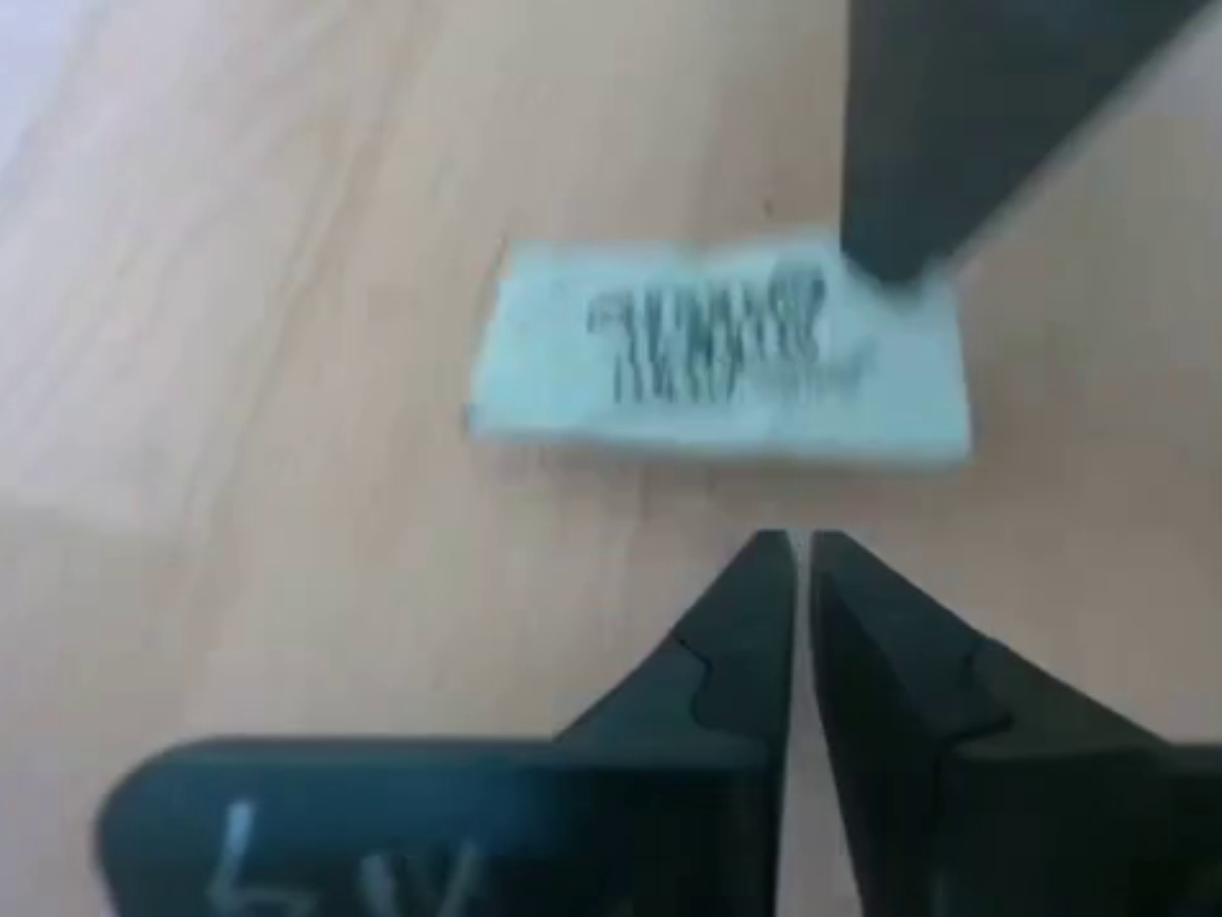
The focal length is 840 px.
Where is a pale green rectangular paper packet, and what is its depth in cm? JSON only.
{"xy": [730, 353], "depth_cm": 11.1}
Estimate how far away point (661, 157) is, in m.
0.132
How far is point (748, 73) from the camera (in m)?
0.140
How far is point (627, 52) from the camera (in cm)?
13.7
